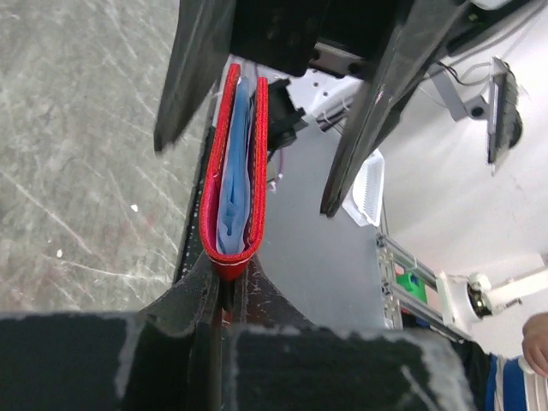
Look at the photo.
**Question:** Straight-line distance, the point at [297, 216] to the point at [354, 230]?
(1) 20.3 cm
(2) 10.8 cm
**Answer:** (1)

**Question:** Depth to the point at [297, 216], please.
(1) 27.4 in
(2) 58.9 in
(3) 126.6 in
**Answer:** (1)

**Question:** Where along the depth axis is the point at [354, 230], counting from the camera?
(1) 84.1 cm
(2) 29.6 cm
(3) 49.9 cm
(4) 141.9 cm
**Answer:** (1)

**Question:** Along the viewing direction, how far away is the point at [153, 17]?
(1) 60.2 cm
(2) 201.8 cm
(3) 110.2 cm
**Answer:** (1)

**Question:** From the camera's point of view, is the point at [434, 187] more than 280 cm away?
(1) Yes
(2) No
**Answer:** (2)

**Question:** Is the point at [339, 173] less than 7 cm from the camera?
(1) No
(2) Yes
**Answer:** (1)

